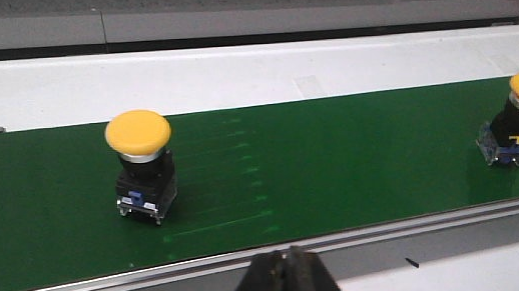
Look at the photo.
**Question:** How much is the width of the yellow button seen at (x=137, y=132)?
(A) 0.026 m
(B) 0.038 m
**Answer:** (B) 0.038 m

